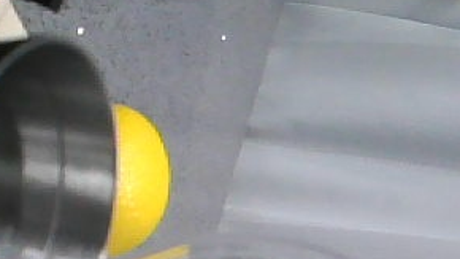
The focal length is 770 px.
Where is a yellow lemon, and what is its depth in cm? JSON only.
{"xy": [140, 199], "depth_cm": 33.9}
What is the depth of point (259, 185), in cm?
78.6
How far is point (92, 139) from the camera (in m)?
0.114
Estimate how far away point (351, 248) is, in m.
0.722
